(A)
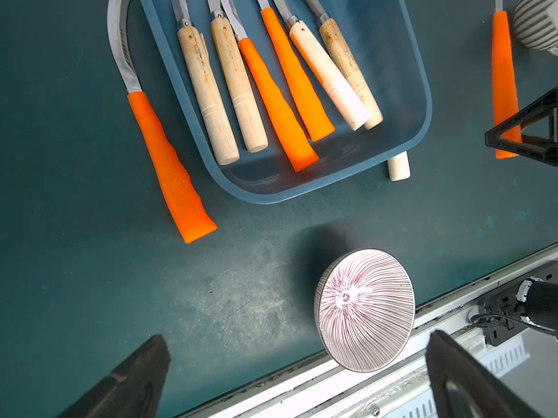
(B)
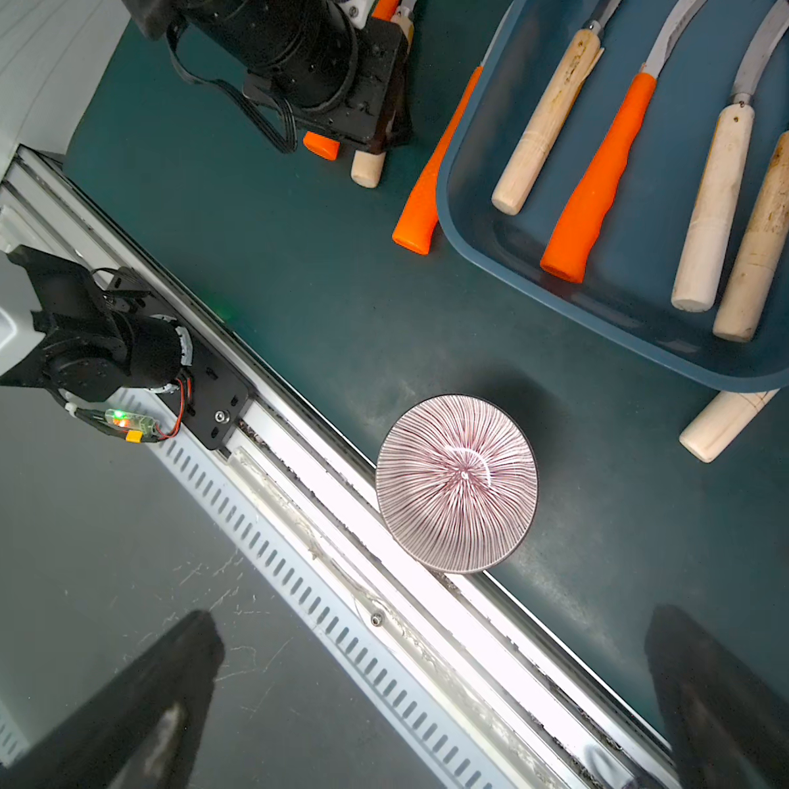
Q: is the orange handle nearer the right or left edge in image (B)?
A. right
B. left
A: A. right
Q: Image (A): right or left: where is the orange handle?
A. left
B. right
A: A. left
